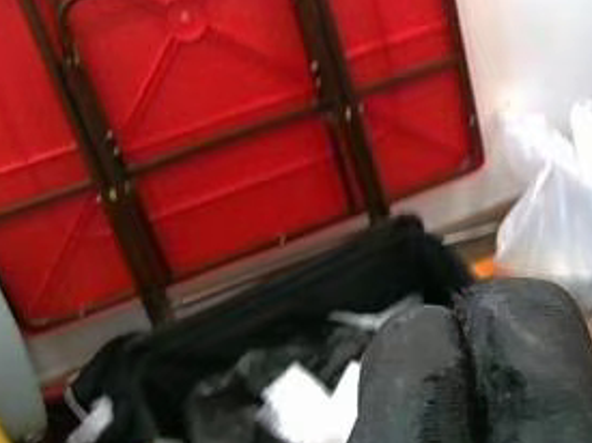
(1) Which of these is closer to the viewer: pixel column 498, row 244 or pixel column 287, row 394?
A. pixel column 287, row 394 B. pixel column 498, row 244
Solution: A
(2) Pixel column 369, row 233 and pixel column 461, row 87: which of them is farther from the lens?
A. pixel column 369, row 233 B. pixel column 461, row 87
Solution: B
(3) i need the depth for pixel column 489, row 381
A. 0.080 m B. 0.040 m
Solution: A
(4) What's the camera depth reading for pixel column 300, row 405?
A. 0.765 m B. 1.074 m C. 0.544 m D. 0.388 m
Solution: B
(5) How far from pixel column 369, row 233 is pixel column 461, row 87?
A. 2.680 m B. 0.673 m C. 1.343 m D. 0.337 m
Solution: D
